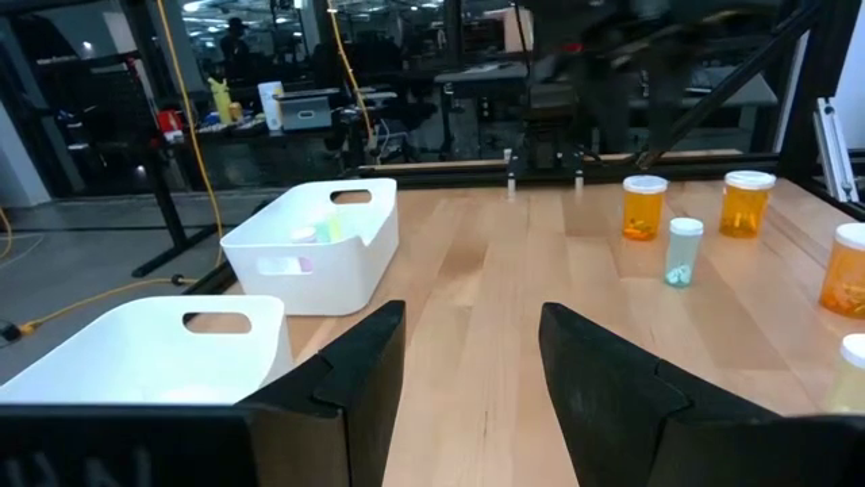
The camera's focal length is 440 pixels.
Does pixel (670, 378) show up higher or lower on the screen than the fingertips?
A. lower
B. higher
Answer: A.
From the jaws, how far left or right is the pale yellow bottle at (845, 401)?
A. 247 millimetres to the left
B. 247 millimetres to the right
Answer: B.
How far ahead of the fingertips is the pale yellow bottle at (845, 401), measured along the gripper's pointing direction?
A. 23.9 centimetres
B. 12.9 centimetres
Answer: B.
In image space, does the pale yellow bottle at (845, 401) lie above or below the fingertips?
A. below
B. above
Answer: A.
